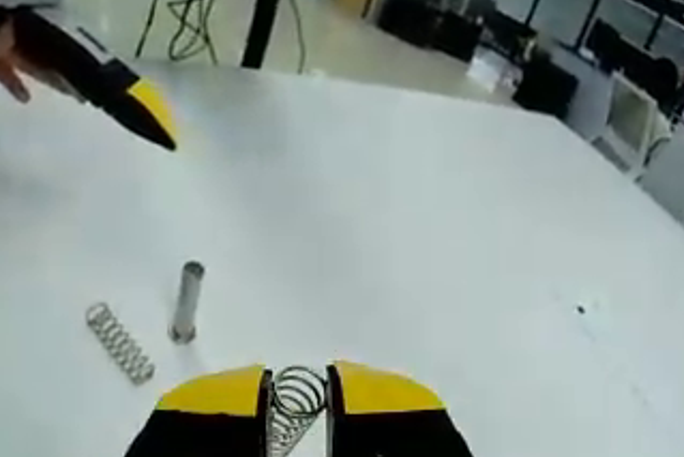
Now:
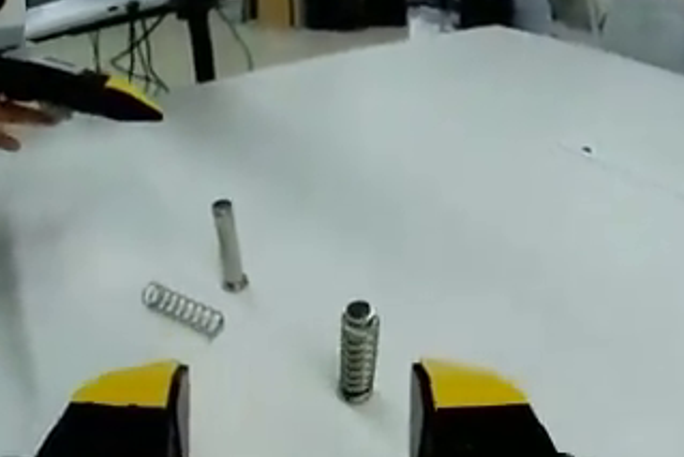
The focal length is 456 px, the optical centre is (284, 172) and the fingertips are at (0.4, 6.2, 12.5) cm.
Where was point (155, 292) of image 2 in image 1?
[101, 315]
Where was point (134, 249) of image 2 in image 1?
[98, 257]
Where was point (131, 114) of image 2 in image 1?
[143, 131]
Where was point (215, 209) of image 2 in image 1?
[186, 268]
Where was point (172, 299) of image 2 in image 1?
[113, 330]
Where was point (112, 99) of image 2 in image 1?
[128, 107]
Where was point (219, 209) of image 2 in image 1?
[190, 269]
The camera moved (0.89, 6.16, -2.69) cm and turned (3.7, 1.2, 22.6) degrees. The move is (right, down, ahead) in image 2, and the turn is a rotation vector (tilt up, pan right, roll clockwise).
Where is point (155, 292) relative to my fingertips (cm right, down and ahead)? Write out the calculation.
Same point in image 1: (101, 315)
Lens distortion: too large to triangulate
Depth ≈ 25.6 cm
Right of the camera ≈ -7.7 cm
Down from the camera ≈ 7.1 cm
From the fingertips = (right, down, depth) − fingertips = (-7.7, 7.1, 25.6) − (0.4, 6.2, 12.5) = (-8.1, 0.9, 13.1) cm
Between the fingers? no
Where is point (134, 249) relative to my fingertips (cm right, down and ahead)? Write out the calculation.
Same point in image 1: (98, 257)
Lens distortion: large, but it mostly cancels out here
Without the rotation = (98, 257) rotated by (-3.7, -1.2, -22.6) degrees = (138, 357)
Shift in y = 357 − 249 = 108 px
Pixels from centre = 357 − 172 = 185 px
Depth = (focal length × move down − pixels from centre × move ahead) ÷ shift = (456 × 6.16 − 185 × (-2.69)) ÷ 108 = (2808.96 − (-497.65)) ÷ 108 = 3306.61 ÷ 108 = 30.6 cm
Right of the camera ≈ -10.6 cm
Down from the camera ≈ 5.5 cm
From the fingertips = (right, down, depth) − fingertips = (-10.6, 5.5, 30.6) − (0.4, 6.2, 12.5) = (-11.0, -0.7, 18.1) cm
Between the fingers? no
